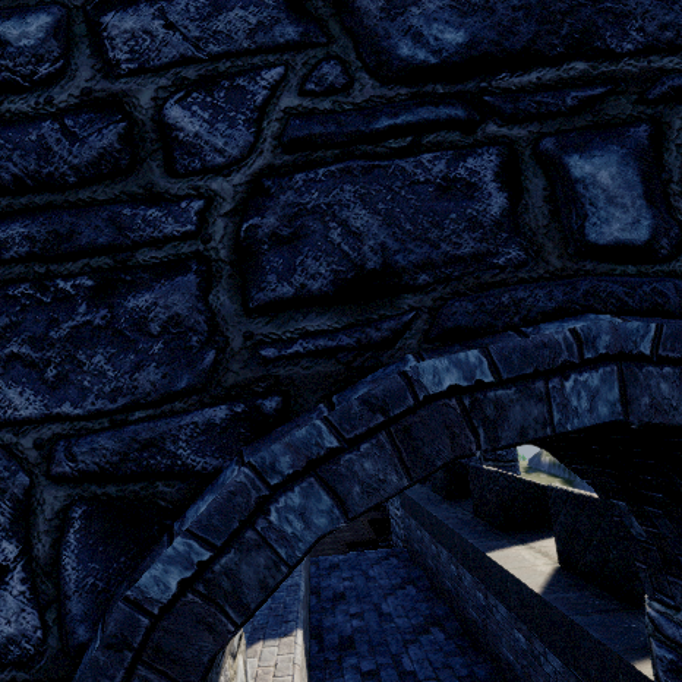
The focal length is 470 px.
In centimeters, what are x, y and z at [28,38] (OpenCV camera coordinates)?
(-102, -97, 153)

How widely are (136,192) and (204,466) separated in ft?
2.87

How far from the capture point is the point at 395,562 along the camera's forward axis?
37.8 ft

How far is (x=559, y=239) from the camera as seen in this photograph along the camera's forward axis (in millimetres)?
1514

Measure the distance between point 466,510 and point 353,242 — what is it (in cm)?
898

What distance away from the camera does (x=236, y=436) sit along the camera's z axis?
1.35 metres

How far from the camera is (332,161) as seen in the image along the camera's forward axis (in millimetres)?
1514

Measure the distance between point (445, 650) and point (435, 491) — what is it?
4535 millimetres

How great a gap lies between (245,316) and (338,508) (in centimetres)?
62

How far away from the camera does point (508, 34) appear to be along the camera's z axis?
1.62 metres

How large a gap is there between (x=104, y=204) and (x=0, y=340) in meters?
0.53

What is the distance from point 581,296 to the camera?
58.6 inches

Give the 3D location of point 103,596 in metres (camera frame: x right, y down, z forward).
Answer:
(-0.69, 0.74, 1.25)

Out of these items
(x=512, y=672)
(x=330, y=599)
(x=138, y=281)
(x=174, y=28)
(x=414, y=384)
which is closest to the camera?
(x=414, y=384)

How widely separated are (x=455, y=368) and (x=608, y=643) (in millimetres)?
3971

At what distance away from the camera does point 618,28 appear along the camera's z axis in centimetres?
165

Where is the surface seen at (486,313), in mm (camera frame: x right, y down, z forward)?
(430, -74, 1459)

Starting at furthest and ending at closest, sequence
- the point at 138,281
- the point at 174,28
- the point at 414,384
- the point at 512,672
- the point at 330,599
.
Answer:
the point at 330,599, the point at 512,672, the point at 174,28, the point at 138,281, the point at 414,384

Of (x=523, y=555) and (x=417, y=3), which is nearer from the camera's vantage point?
(x=417, y=3)

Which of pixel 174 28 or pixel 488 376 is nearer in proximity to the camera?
pixel 488 376

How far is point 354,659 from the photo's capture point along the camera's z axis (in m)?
6.96

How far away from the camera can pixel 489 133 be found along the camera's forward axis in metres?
1.56

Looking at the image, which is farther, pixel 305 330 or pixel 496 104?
pixel 496 104
